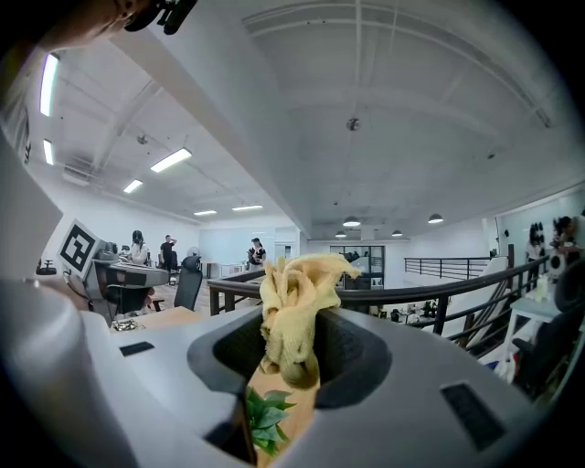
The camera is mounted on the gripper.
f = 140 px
How far away from the viewer does pixel (394,162) sit? Use feet. Digits only.
Answer: 9.0
State how much farther from the camera pixel (293,111) is than pixel (242,159). Use feet. Digits only.
Answer: 1.9
Say whether pixel (394,191) is located less than 20ft from the camera that shot this. Answer yes or no.
Answer: yes
How far is pixel (367,143) from pixel (394,162)? Use feet. Digits only.
Answer: 3.4
Compute the depth of pixel (386,195) in camera coordinates. Use feet. Digits only.
Answer: 14.2
